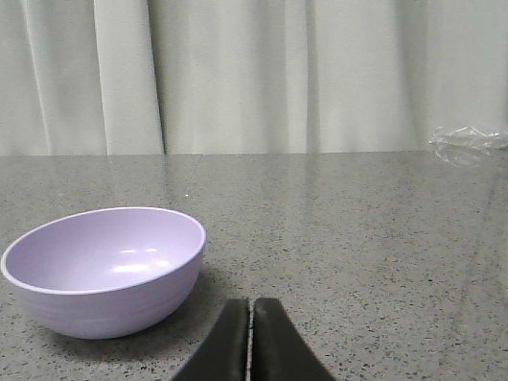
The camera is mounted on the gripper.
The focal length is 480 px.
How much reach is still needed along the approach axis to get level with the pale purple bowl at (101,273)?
23.0 centimetres.
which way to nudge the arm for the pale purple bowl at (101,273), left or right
Left.
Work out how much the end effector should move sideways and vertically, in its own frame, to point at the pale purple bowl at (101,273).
11.4 centimetres to the left and 10.3 centimetres down.
